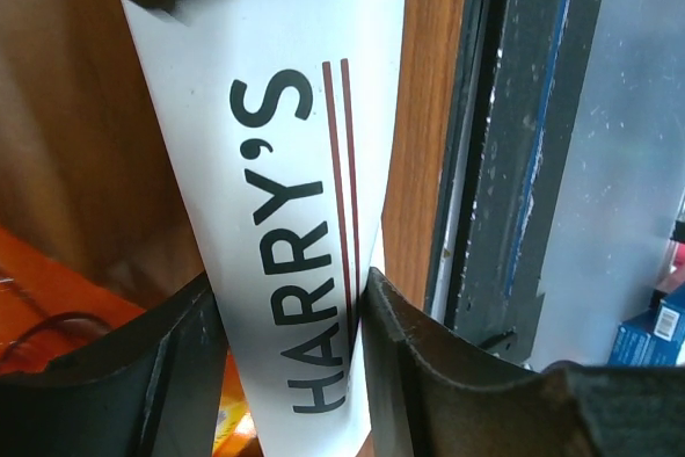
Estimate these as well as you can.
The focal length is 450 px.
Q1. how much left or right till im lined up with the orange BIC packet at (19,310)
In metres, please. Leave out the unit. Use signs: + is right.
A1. -0.065

